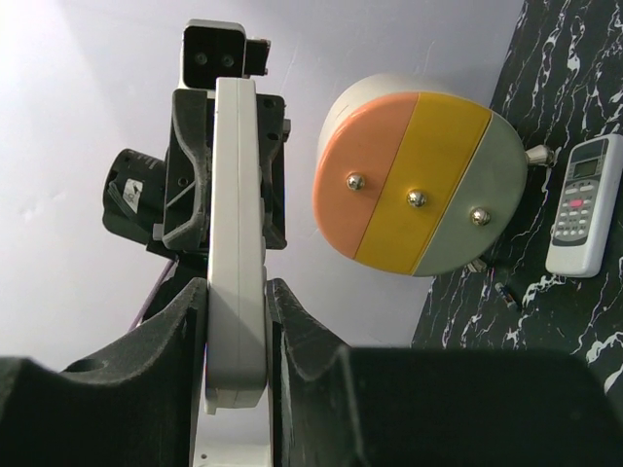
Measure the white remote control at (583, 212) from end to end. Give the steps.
Actual span ~ 13.3 cm
Edges: (569, 276), (601, 137)
Span in pixels = sqrt((601 - 569)**2 + (276 - 137)**2) = 143 px
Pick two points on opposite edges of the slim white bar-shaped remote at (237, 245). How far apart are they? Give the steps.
Actual span ~ 1.8 cm
Edges: (210, 245), (262, 246)
Span in pixels = sqrt((262 - 210)**2 + (246 - 245)**2) = 52 px
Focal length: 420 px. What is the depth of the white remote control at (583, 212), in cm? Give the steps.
Distance from the camera = focal length * actual span / span in pixels = 420 * 13.3 / 143 = 39.1 cm
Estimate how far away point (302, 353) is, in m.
0.08
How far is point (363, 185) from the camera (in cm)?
49.3
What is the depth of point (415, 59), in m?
0.67
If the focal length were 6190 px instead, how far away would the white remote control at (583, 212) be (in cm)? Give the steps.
Distance from the camera = focal length * actual span / span in pixels = 6190 * 13.3 / 143 = 575.7 cm
